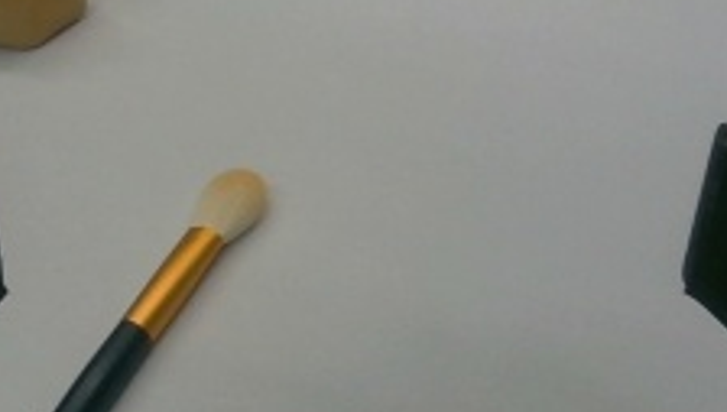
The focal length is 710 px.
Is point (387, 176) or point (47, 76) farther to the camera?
point (47, 76)

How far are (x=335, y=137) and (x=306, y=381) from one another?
4.79 inches

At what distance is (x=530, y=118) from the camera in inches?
12.21

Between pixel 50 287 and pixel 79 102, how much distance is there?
0.122 m

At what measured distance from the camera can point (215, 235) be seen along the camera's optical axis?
0.251 meters

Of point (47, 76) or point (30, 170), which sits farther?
point (47, 76)

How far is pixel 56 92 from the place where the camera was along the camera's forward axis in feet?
1.121

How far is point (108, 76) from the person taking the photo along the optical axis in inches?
13.87

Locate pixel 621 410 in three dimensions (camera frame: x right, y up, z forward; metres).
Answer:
(0.071, -0.057, 0.209)

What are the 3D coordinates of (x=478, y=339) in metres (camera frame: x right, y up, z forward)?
(0.035, -0.041, 0.227)

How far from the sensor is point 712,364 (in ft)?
0.718

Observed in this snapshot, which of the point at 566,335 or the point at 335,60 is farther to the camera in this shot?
the point at 335,60

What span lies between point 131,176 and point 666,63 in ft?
0.813

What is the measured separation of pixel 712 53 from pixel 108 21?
319mm

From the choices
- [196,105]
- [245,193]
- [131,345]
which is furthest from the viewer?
[196,105]

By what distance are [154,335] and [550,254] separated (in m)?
0.136

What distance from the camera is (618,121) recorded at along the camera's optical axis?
30.5 centimetres

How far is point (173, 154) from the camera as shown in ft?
0.989

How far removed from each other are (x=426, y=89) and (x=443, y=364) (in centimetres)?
15.0

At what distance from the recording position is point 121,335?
21.6 cm

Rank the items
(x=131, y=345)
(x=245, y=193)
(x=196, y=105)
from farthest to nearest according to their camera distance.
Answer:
(x=196, y=105)
(x=245, y=193)
(x=131, y=345)

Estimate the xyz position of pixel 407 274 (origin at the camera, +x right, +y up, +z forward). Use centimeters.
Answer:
(1.4, -2.3, 24.7)

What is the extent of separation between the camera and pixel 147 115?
32.4 centimetres
